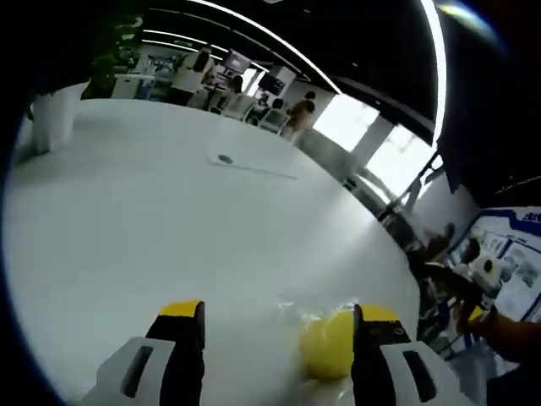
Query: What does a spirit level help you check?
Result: It helps you check whether a surface is perfectly horizontal or vertical.
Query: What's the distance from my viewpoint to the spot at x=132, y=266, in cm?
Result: 12 centimeters
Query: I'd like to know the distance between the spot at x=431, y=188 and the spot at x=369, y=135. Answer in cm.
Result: 210 centimeters
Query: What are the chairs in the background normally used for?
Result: They are used for sitting on.
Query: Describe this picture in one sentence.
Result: A wide-angle view over a pale tabletop shows two gripper fingers in front, with people, chairs and bright windows in a room behind.
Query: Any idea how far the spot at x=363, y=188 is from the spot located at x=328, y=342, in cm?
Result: 221 centimeters
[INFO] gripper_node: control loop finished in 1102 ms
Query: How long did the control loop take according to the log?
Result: 1102 ms
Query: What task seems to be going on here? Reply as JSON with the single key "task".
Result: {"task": "grasping a yellow object on a white table with a gripper"}
